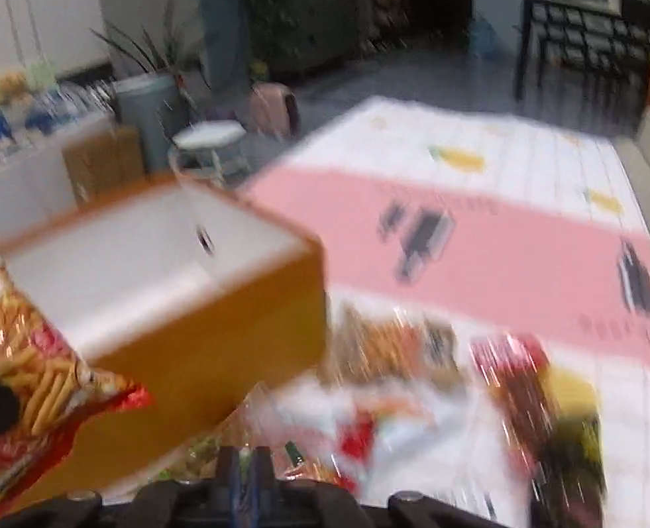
What is the depth value of point column 247, row 72, in meters? Reply in plain English. Answer: 3.015 metres, roughly.
Range to point column 162, row 148, in meters? Reply in plain English. Answer: Maybe 1.762 metres.
What is the distance between the camera and point column 214, row 337, in meters? Reply in plain English. Answer: Roughly 0.309 metres from the viewpoint.
How far into the scene is point column 35, row 136, counting from the camera, in meters? Reply in plain English. Answer: Estimated at 1.513 metres.
What distance is point column 150, row 496 from the camera at, in meters? Reply in plain English. Answer: About 0.082 metres.
Quick one: depth of point column 49, row 460, in meters? Reply in plain English. Answer: Looks like 0.158 metres.
Say how far point column 462, row 326 is from point column 150, row 496. In meters, please. Reply in plain English. Answer: I'd say 0.389 metres.
i need the depth for point column 462, row 326
In meters, please. Reply in plain English. Answer: Looks like 0.438 metres.
